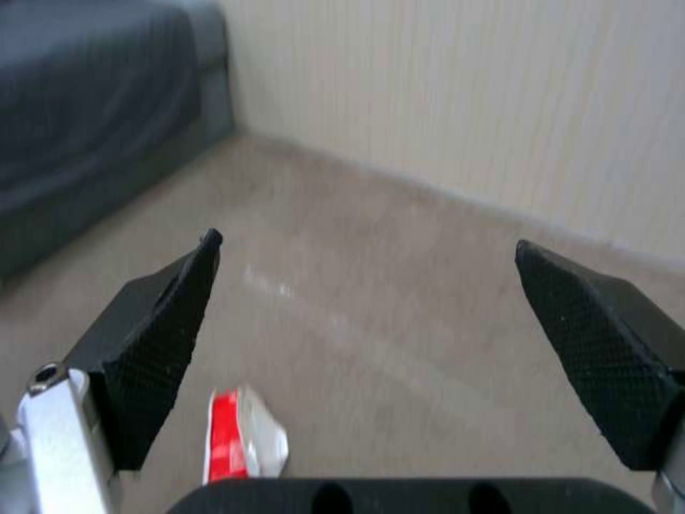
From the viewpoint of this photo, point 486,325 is 59 cm away.
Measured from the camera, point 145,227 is 80 cm away.
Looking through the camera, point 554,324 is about 10 cm away.
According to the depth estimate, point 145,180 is 87 cm from the camera.
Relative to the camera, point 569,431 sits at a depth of 47 cm.
